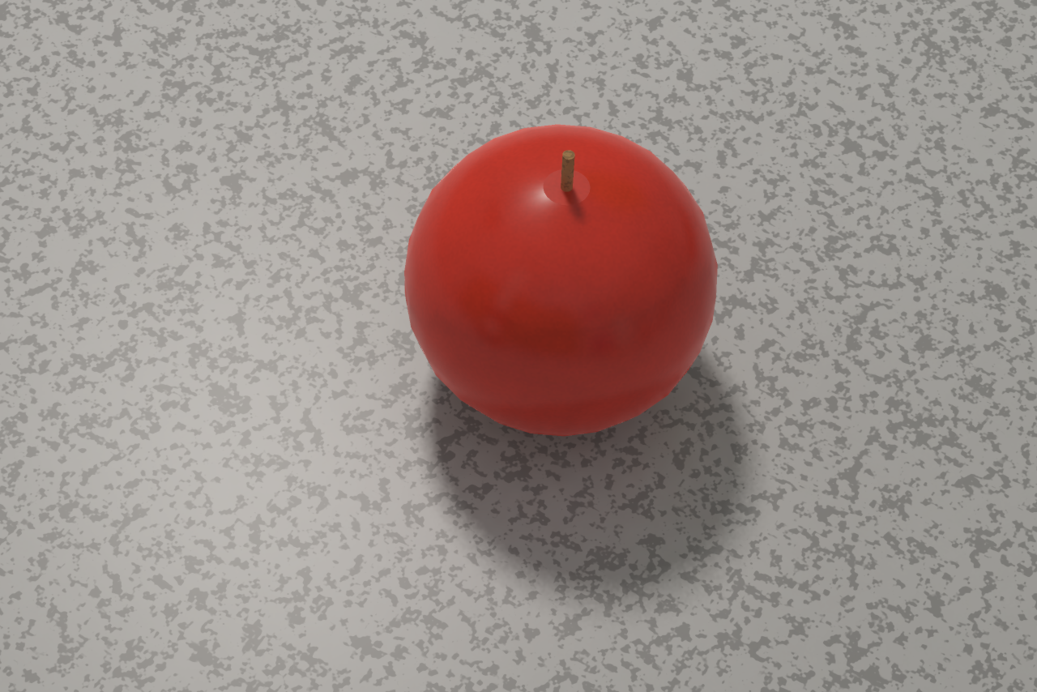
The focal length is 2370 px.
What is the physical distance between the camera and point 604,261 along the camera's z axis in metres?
0.48

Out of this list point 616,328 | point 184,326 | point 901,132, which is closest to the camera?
point 616,328

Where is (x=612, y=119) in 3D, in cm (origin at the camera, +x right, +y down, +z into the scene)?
(2.3, -5.6, 58.4)

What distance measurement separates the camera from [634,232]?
487 millimetres

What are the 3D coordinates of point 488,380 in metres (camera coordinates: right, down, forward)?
(-0.006, 0.007, 0.493)

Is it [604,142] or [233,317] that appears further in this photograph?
[233,317]

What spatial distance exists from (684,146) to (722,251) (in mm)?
34

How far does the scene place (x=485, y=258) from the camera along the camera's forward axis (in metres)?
0.49

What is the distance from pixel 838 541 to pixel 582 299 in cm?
8.3

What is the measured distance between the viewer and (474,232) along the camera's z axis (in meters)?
0.49

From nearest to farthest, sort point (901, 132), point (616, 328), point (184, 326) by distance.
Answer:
point (616, 328)
point (184, 326)
point (901, 132)

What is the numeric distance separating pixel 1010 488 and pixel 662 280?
0.318 ft

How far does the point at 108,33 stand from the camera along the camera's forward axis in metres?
0.60

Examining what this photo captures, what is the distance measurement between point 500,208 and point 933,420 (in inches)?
4.57

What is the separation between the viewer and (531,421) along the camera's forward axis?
1.645 ft

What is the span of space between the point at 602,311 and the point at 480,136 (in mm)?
110

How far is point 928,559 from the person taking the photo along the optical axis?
51.2 cm

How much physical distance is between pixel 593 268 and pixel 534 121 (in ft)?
0.36

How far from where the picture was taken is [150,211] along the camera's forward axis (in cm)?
56.4

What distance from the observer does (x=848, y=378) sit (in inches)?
21.25

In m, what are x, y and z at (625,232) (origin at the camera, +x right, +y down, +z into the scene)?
(0.022, -0.023, 0.486)

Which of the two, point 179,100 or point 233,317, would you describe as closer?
point 233,317
